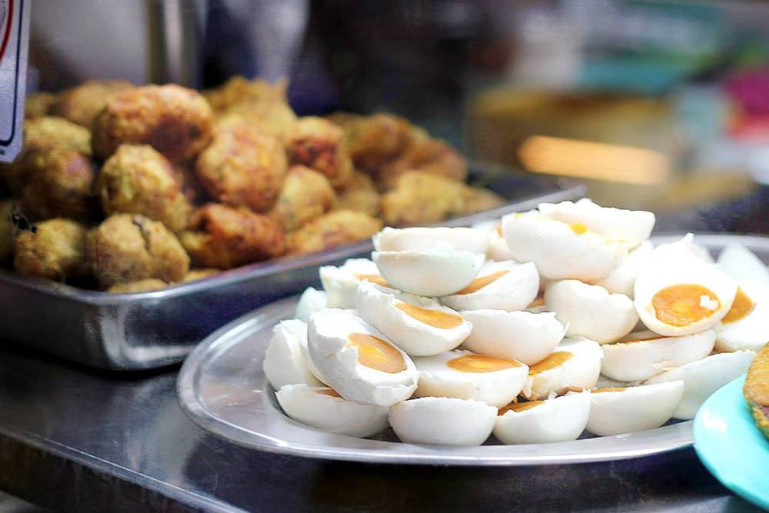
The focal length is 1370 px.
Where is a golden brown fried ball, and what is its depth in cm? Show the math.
Location: (431, 200)
Edges: (381, 203), (499, 197)
Apparent size = √((499 - 381)² + (203 - 197)²) = 118 px
Actual size ≈ 9.3 cm
Depth = focal length × actual size / apparent size = 1370 × 9.3 / 118 = 108.0 cm
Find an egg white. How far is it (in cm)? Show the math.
Location: (331, 411)
Edges: (275, 396), (387, 427)
Apparent size = √((387 - 275)² + (427 - 396)²) = 116 px
Actual size ≈ 5.9 cm
Depth = focal length × actual size / apparent size = 1370 × 5.9 / 116 = 69.7 cm
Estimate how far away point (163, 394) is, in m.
0.844
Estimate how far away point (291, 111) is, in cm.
100.2
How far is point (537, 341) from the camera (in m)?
0.710
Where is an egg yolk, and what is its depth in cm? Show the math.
Location: (481, 364)
Edges: (446, 363), (520, 364)
Apparent size = √((520 - 446)² + (364 - 363)²) = 74 px
Actual size ≈ 3.8 cm
Depth = focal length × actual size / apparent size = 1370 × 3.8 / 74 = 70.4 cm
